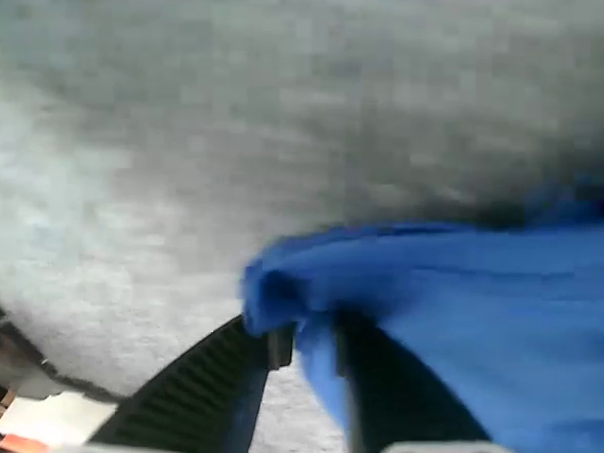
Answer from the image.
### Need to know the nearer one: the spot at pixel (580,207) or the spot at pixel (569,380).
spot at pixel (580,207)

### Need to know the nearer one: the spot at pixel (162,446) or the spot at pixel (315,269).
spot at pixel (162,446)

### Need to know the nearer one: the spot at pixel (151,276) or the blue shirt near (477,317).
blue shirt near (477,317)

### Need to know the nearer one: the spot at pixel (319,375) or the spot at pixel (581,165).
spot at pixel (581,165)

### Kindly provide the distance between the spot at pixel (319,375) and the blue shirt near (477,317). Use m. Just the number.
0.052

